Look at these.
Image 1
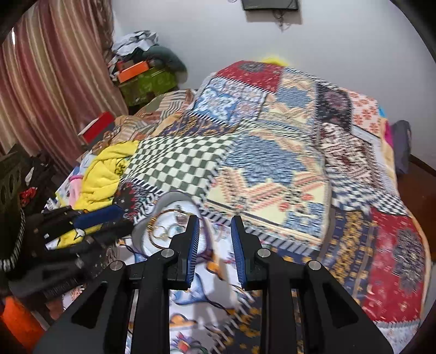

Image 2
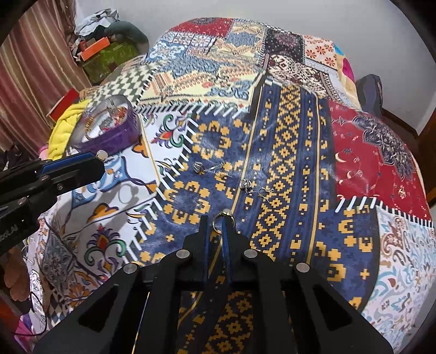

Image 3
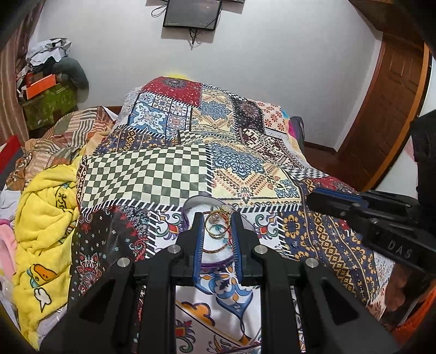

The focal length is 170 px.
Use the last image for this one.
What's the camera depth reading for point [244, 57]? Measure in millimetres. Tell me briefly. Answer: The camera is 1130 mm from point [244, 57].
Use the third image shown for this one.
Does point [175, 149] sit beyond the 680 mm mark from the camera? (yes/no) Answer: no
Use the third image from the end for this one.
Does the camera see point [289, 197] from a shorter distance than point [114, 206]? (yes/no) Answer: no
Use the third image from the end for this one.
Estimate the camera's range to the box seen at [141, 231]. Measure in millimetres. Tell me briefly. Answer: That's 202 mm.
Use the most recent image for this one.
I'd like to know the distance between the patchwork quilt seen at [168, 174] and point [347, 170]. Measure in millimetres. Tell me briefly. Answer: My estimate is 2171 mm.
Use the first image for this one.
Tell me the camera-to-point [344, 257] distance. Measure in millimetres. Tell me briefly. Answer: The depth is 144 mm.
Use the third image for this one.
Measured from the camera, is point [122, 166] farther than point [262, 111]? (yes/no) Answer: no
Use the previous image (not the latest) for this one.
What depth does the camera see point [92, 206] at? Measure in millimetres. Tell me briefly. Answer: 147 mm.
